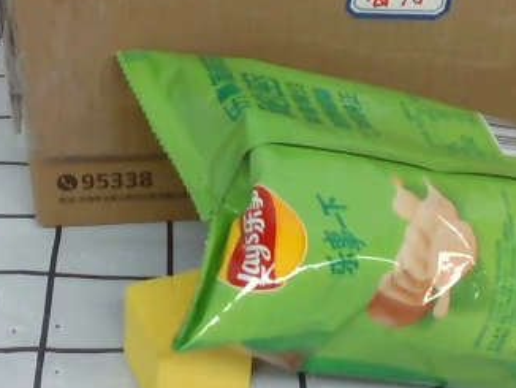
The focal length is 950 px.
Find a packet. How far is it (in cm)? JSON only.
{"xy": [399, 236], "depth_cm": 29.3}
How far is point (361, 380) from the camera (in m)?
0.354
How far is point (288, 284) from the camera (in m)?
0.277
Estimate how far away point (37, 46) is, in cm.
35.4
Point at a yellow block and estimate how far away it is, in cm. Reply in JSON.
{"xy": [181, 382], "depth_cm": 32.8}
